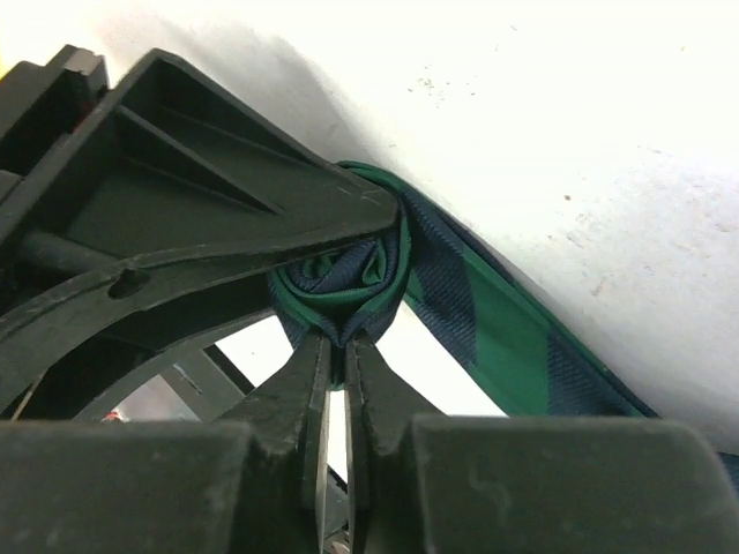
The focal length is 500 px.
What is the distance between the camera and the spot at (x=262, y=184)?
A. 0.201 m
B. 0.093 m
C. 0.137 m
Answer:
C. 0.137 m
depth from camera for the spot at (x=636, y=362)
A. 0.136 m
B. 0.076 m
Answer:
A. 0.136 m
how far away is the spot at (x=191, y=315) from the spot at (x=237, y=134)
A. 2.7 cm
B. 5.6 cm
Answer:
B. 5.6 cm
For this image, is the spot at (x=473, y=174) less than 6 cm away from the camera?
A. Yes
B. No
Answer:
B. No
